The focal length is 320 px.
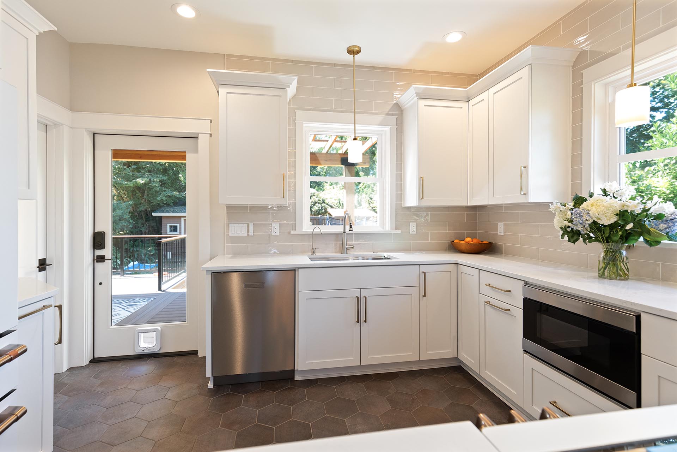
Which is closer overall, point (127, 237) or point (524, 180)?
point (524, 180)

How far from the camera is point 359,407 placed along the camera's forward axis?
2164mm

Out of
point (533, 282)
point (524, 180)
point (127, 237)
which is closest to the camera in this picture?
point (533, 282)

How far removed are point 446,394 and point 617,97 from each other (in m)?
2.09

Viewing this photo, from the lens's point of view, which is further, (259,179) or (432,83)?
(432,83)

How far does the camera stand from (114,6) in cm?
231

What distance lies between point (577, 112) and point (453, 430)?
2676 mm

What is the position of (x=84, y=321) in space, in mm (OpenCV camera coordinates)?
(-2189, 825, 2777)

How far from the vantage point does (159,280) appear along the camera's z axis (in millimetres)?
2994

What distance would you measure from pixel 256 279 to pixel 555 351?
1.92 m

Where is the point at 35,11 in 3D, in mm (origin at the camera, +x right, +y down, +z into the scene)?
(-1474, -1041, 1569)

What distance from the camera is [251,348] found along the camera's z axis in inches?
95.0

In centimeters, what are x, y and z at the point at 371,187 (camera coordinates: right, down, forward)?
(35, -41, 339)

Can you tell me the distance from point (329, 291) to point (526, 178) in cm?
168

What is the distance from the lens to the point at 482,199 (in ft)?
9.41

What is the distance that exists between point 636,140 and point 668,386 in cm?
155

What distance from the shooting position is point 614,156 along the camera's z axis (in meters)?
2.15

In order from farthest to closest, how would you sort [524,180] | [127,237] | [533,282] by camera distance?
[127,237]
[524,180]
[533,282]

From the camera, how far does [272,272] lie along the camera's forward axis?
7.99 feet

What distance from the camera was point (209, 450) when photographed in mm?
1758

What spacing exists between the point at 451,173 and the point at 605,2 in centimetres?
151

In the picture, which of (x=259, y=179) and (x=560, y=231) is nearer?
(x=560, y=231)

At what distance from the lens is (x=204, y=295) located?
298 centimetres
